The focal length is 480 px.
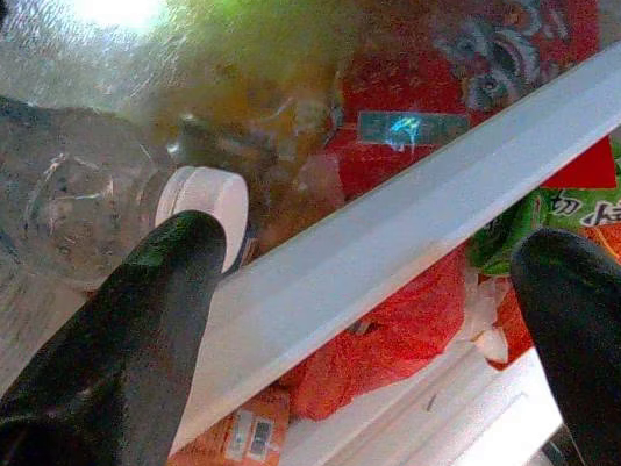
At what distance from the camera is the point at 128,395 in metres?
0.06

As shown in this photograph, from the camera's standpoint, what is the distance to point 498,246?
30.0cm

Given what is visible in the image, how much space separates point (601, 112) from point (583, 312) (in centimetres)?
14.5

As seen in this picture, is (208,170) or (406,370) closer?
(208,170)

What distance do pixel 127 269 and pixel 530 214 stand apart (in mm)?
272

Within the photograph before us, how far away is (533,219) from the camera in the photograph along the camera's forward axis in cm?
29.4

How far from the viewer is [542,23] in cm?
30.1

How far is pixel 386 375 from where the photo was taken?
1.029 feet

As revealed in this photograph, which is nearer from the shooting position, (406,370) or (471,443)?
(406,370)

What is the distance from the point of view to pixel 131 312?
68 millimetres

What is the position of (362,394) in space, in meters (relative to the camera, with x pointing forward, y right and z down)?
(0.327, 0.036, 0.111)

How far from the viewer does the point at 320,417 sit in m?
0.32

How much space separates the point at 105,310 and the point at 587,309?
0.242ft

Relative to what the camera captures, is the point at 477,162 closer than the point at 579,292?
No

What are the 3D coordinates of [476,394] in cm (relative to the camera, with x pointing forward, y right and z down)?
(60.3, 21.4, 20.8)

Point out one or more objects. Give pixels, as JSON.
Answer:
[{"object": "clear bottle", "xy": [68, 190]}]

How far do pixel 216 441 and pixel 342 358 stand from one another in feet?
0.29

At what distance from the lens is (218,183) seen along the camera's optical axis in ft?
0.40
